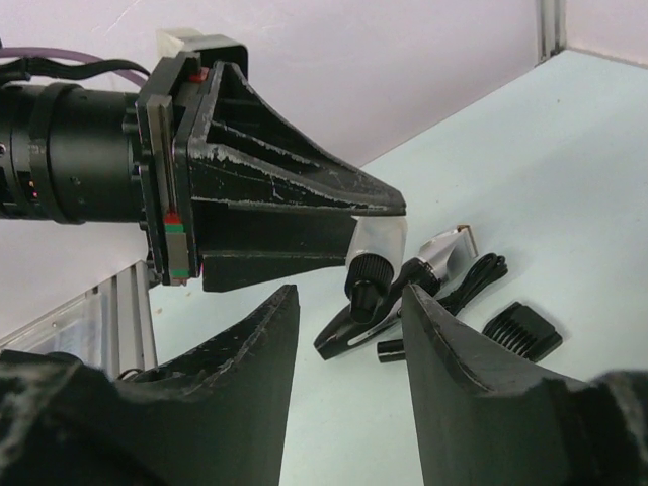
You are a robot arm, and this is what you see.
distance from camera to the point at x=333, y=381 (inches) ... 15.2
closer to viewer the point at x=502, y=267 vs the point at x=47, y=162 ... point at x=47, y=162
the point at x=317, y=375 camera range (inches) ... 15.6
